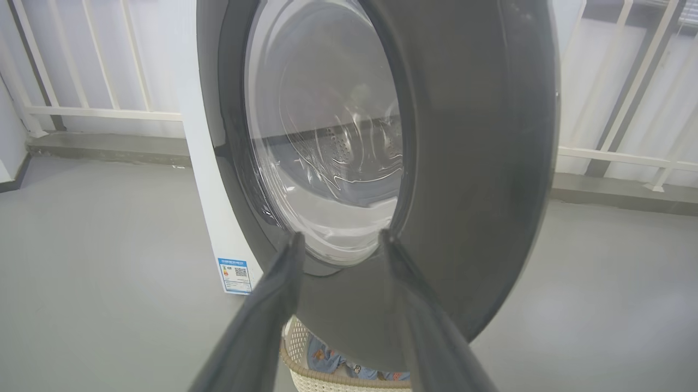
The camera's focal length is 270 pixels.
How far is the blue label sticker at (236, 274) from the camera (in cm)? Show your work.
Physical size: about 6.4 cm
Edges: (222, 277), (249, 273)
Apparent size = sqrt((249 - 222)^2 + (277 - 273)^2) = 27 px
Depth = focal length * physical size / apparent size = 270 * 6.4 / 27 = 64.0 cm
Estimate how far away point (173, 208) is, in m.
0.960
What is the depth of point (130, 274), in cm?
68.1
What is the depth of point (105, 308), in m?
0.584
